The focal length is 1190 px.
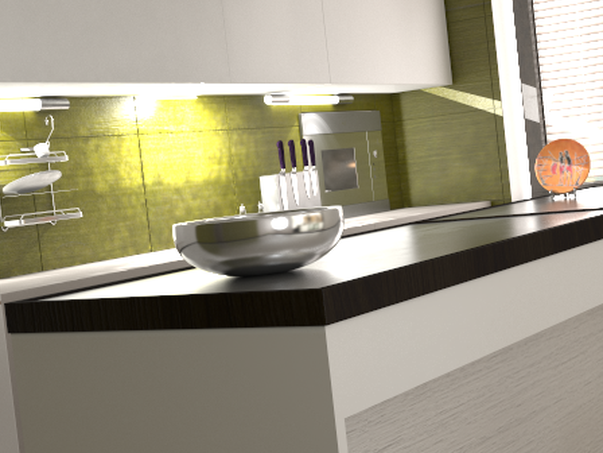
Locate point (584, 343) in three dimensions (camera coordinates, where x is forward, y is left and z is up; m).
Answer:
(3.13, -0.74, -0.31)

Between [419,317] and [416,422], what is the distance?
46 centimetres

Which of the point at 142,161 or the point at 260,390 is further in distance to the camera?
the point at 142,161

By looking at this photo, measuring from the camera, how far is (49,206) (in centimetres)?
378

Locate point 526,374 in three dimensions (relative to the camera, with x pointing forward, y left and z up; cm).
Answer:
(281, -53, -35)

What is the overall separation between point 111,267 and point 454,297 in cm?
171

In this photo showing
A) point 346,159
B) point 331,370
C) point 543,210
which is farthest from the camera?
point 346,159

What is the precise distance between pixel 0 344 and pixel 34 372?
951mm

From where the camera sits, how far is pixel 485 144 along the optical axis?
5.43m

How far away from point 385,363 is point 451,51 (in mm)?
3794

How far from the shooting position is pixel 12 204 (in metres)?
3.65

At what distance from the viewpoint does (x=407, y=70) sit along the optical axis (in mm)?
5113

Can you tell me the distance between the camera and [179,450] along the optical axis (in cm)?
190

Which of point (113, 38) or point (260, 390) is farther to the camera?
point (113, 38)

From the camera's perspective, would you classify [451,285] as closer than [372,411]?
Yes

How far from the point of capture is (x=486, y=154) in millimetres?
5425

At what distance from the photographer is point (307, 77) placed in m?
4.46

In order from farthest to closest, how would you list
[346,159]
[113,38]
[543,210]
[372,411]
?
[346,159]
[113,38]
[543,210]
[372,411]

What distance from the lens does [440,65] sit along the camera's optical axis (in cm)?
538

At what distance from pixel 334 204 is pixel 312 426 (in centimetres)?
343

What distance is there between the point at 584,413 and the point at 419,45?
8.16 ft

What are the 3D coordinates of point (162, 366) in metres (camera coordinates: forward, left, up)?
(1.90, 0.22, -0.22)

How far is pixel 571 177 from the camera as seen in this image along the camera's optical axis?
12.7 feet
